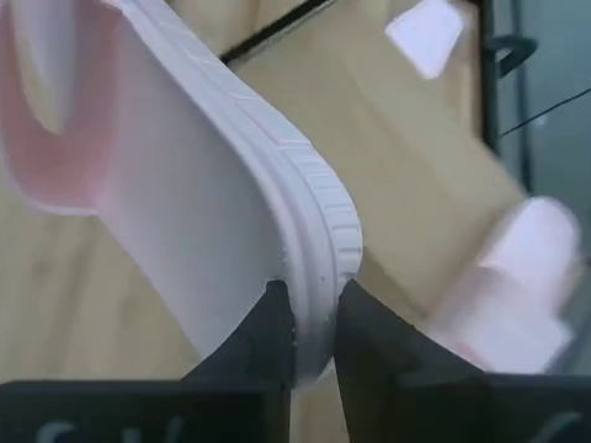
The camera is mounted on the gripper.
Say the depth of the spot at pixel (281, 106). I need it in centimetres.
37.7 centimetres
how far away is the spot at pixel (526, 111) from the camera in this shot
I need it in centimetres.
197.3 centimetres
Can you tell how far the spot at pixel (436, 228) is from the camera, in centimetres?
40.3 centimetres
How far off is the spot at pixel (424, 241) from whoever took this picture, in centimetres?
39.4 centimetres
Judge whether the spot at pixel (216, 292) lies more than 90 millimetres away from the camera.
yes
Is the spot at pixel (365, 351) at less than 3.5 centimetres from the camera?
no
